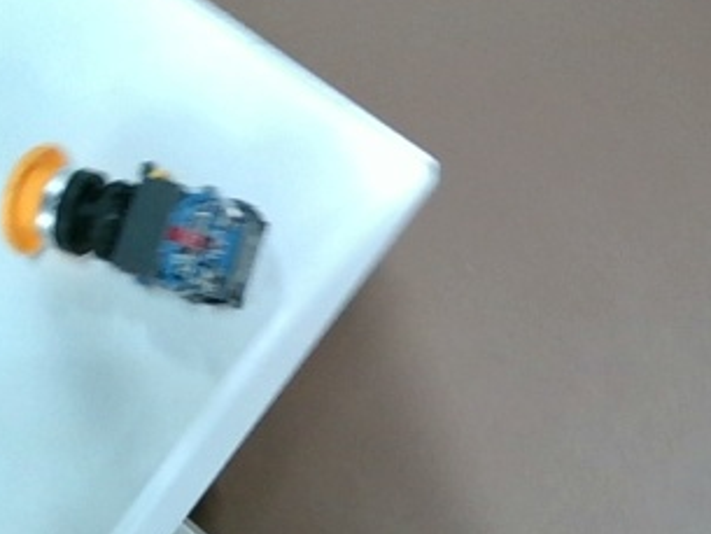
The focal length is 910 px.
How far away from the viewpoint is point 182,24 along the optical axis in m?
0.337

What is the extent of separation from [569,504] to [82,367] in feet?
0.922

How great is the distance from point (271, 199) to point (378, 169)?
0.039 m

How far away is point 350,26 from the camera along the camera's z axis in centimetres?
54.2

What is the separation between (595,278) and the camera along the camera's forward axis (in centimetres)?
49.6

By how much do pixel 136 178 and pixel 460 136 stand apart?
240 millimetres

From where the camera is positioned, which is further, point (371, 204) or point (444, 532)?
point (444, 532)

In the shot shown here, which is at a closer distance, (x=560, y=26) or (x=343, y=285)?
(x=343, y=285)

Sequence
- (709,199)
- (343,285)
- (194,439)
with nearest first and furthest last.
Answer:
(194,439) < (343,285) < (709,199)

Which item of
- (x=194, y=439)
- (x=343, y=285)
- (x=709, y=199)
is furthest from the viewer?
(x=709, y=199)

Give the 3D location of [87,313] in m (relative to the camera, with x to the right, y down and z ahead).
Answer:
(-0.093, 0.016, 0.326)

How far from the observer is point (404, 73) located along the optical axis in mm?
532

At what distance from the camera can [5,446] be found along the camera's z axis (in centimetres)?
32.2

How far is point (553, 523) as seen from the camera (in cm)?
48.3

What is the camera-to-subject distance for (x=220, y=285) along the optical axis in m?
0.295

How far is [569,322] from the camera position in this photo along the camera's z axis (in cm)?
49.6

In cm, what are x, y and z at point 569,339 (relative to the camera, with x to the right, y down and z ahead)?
(12.0, 4.0, 49.4)

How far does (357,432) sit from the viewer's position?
508 millimetres

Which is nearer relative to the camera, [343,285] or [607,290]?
[343,285]

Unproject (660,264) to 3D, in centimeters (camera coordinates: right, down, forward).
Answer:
(17.1, -0.1, 49.1)

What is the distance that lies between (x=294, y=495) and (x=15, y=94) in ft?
0.884

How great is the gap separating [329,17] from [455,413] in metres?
0.246

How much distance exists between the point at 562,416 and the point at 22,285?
29.1 centimetres
